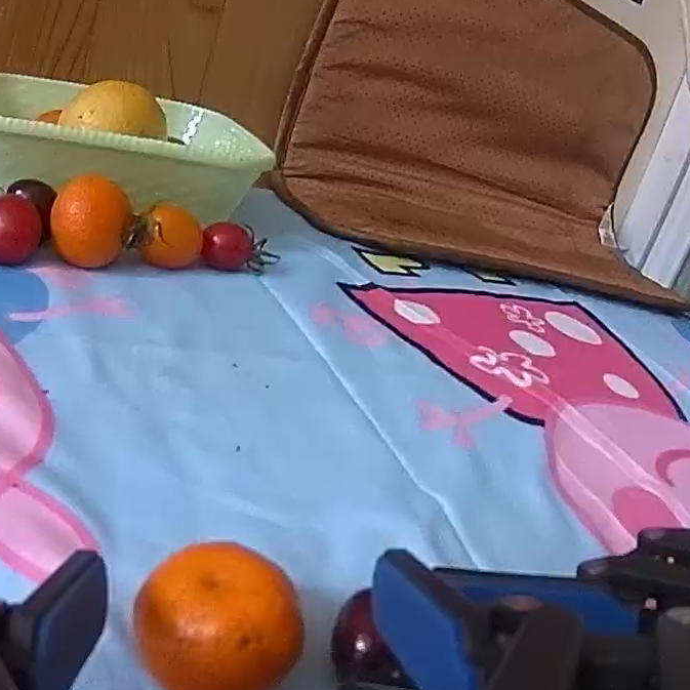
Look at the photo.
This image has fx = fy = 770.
Could you tell me the width of the orange near x=218, y=631 in millimeters?
Answer:
35 mm.
Please identify which of the dark red fruit near x=7, y=228 and the pale green ribbed plastic bowl near x=218, y=158 is nearest the camera.
Answer:
The dark red fruit.
